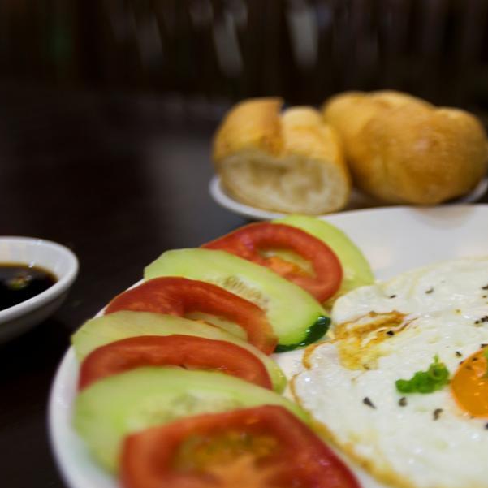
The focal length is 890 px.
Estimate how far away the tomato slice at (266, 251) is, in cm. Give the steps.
Edge pixels: (214, 240), (334, 298)
Real span: about 5.2 cm
Apparent span = sqrt((334 - 214)^2 + (298 - 240)^2) = 133 px
Depth = focal length * real span / apparent span = 890 * 5.2 / 133 = 34.8 cm
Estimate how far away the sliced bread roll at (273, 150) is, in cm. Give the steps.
Edge pixels: (211, 157), (345, 157)
Real span: about 6.5 cm
Apparent span = 345 - 211 = 134 px
Depth = focal length * real span / apparent span = 890 * 6.5 / 134 = 43.2 cm
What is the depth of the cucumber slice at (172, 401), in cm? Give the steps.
Edge pixels: (88, 451), (281, 395)
Real span: about 5.4 cm
Apparent span = sqrt((281 - 88)^2 + (451 - 395)^2) = 201 px
Depth = focal length * real span / apparent span = 890 * 5.4 / 201 = 23.9 cm
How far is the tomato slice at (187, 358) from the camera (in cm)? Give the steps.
Edge pixels: (80, 367), (266, 367)
Real span: about 5.5 cm
Apparent span = 266 - 80 = 186 px
Depth = focal length * real span / apparent span = 890 * 5.5 / 186 = 26.3 cm
